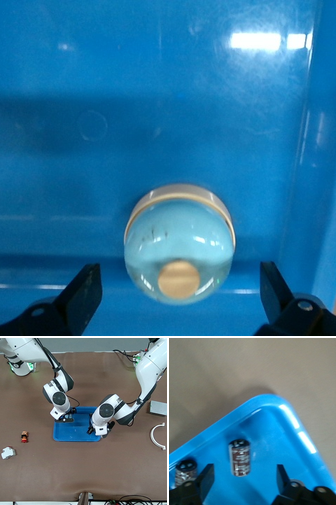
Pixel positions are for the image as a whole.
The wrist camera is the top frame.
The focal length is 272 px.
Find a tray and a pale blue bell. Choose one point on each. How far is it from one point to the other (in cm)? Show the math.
Tray: pixel (183, 84), depth ~ 14.1 cm
Pale blue bell: pixel (180, 242), depth ~ 12.7 cm
Offset in the image plane ~ 7.8 cm
Depth offset = 14.1 - 12.7 = 1.4 cm
Distance = sqrt(offset in the image plane**2 + depth offset**2) = sqrt(7.8**2 + 1.4**2) = 7.9 cm
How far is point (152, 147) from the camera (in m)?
0.151
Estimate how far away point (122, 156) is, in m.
0.152
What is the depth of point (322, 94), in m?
0.133
